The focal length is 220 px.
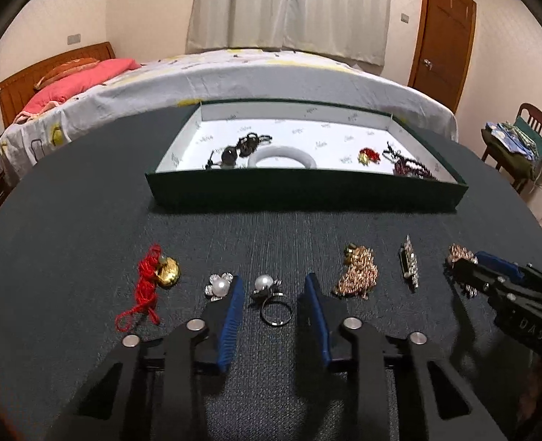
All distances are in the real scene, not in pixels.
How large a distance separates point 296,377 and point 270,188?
0.440 feet

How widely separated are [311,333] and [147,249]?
0.425 ft

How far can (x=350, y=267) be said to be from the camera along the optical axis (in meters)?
0.14

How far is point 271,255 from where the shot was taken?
0.15m

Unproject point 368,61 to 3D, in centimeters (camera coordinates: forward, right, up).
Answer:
(145.3, 85.2, 141.7)

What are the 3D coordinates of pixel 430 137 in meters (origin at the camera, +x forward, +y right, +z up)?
(0.432, 0.406, 0.217)

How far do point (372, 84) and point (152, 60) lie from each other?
196.8cm

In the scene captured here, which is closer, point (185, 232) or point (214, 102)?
point (185, 232)

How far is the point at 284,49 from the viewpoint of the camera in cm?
144.0

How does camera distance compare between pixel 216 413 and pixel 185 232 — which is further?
pixel 185 232

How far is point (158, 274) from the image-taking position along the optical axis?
0.430 ft

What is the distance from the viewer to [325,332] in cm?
7.4

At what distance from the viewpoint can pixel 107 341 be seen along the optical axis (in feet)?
0.32

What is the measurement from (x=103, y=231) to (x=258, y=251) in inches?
5.68

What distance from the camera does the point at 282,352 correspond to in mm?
106

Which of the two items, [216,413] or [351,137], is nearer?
[216,413]

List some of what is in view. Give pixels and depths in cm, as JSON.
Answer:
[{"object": "bed", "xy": [235, 74], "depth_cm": 47.2}]

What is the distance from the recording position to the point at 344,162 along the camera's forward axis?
0.805ft
